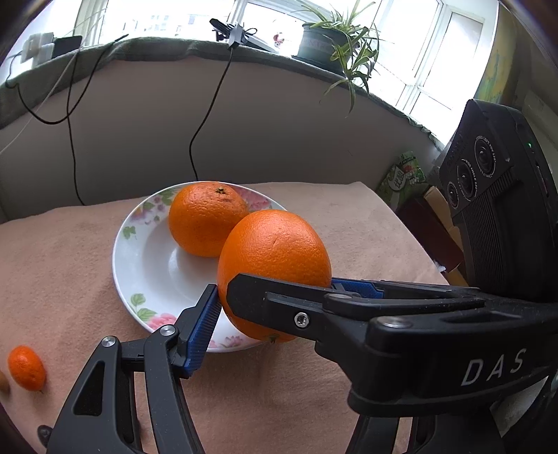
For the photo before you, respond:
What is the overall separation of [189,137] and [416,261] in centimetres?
43.9

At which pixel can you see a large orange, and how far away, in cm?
(275, 251), 9.6 cm

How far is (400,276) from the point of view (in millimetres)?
260

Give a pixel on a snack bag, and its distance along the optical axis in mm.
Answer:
[400,178], 671 mm

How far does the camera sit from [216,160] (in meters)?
0.390

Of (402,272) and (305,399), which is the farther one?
(402,272)

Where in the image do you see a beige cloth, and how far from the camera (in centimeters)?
(348, 217), 31.7 centimeters

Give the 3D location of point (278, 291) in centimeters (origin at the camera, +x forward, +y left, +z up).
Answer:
(7.6, -0.1, -2.2)

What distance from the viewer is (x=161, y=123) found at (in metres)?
0.282

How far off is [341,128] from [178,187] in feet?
1.413

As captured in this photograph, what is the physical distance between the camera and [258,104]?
342 millimetres

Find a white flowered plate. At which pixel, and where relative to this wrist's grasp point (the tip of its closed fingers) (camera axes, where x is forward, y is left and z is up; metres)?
(146, 265), offset (0.027, 0.109, 0.007)

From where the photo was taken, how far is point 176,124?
0.980 ft

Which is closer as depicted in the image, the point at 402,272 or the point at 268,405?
the point at 268,405

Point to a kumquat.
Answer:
(25, 366)

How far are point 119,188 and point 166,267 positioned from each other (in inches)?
10.51

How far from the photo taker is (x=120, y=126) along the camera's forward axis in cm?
24.5

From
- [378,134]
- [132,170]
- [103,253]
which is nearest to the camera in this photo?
[103,253]

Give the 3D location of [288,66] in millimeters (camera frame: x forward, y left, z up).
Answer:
(303, -25, 302)

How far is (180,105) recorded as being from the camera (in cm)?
27.7

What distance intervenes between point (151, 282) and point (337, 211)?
0.884ft

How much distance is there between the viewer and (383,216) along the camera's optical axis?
354mm
